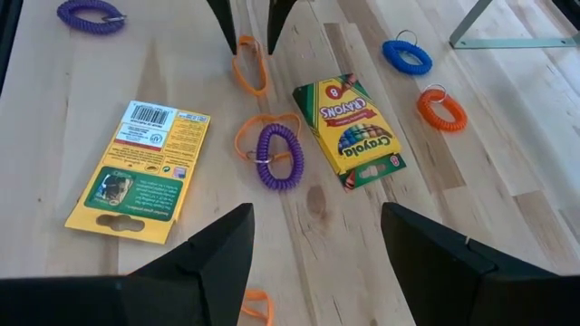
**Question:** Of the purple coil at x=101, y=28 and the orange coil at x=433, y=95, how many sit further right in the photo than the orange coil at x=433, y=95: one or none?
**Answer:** none

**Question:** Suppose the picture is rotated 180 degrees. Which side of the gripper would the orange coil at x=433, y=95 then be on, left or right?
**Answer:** left

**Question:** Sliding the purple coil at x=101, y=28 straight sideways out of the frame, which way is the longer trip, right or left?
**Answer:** right

